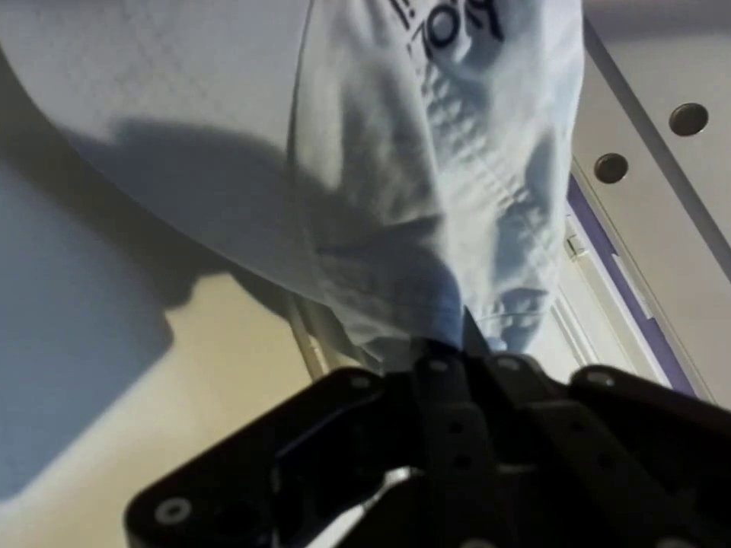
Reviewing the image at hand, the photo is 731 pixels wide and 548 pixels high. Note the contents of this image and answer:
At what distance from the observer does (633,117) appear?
107.7 cm

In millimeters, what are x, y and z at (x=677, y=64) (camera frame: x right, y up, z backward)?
(556, 376, -1030)

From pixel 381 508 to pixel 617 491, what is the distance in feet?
0.113

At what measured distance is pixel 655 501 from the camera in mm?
78

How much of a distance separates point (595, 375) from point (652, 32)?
1141 millimetres

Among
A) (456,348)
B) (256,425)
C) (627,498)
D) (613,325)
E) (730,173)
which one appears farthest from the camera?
(730,173)

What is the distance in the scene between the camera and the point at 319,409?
109 mm

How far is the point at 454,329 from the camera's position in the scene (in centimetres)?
14.3

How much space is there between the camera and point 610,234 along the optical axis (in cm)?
109.8

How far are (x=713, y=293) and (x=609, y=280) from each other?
1.682ft

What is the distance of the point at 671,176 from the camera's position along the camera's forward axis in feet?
3.439

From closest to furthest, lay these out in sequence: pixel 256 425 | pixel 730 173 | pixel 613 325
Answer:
pixel 256 425 → pixel 613 325 → pixel 730 173

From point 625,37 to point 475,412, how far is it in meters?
1.179

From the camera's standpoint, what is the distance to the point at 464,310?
15.6 cm

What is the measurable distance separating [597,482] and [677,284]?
1.099 meters

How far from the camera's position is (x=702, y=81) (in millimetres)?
1010

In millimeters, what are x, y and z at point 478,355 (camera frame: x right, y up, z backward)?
(27, -20, -136)

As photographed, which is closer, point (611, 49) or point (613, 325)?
point (613, 325)

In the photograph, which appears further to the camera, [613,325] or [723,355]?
[723,355]

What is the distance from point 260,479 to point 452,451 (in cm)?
3.2

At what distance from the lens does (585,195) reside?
1135 mm

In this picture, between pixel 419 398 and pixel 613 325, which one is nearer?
pixel 419 398

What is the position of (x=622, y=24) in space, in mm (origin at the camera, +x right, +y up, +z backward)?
(482, 469, -1079)
